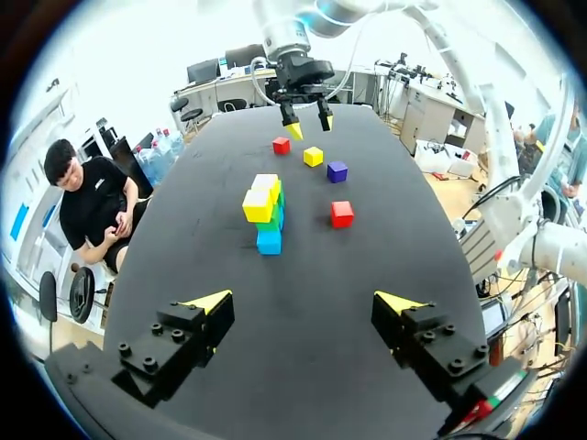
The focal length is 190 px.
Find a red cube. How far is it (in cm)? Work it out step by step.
Position in the image: (341, 210)
Endpoints: (342, 201), (342, 227)
Size in the image = 227 - 201 = 26 px
Real size: about 4.3 cm
Distance from the camera = focal length * real size / size in the image = 190 * 4.3 / 26 = 31.4 cm
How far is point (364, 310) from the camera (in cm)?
22.9
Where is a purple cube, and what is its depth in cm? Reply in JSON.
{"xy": [337, 169], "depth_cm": 36.0}
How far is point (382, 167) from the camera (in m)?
0.415
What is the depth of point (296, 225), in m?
0.317
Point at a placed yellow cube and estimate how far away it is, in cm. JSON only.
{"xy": [270, 182], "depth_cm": 25.0}
